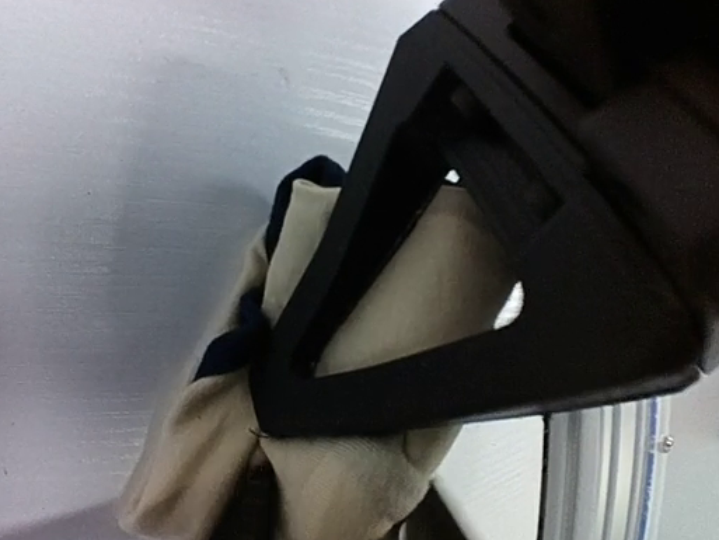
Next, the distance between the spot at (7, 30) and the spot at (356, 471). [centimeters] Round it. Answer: 12 cm
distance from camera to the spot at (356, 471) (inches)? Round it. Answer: 3 in
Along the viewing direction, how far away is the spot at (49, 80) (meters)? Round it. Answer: 0.08 m
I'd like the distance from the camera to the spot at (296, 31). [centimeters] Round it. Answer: 12 cm
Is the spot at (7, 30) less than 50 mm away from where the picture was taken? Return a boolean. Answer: False
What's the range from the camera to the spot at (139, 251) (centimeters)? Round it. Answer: 9 cm
